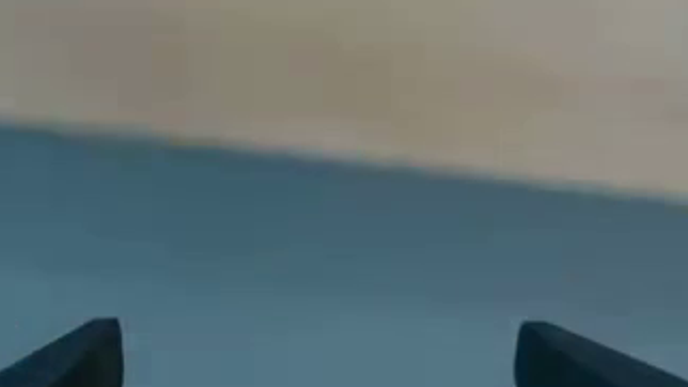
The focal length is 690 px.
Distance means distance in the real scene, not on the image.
The distance from the spot at (642, 20) to the spot at (259, 174) is 112 mm.
The distance from the spot at (394, 13) to the spot at (654, 244) is 133 mm.
The distance from the spot at (302, 172) to the spot at (565, 157) is 79 mm.
Relative to the camera, the spot at (642, 20) sits at a depth of 178 mm.
